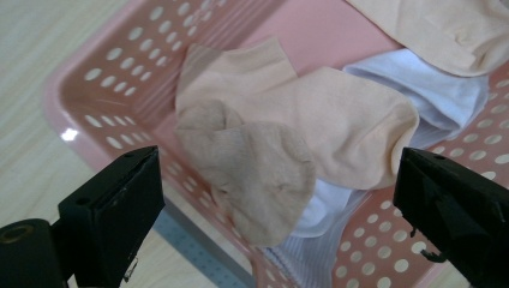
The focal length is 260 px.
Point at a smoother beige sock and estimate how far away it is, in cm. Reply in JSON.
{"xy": [342, 120], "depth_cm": 19.3}
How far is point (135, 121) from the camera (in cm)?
18.5
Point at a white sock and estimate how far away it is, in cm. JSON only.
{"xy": [443, 90], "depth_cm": 19.4}
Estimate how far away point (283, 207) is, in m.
0.186
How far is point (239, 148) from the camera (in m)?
0.157
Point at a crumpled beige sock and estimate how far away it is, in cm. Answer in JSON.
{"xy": [252, 167], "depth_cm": 16.2}
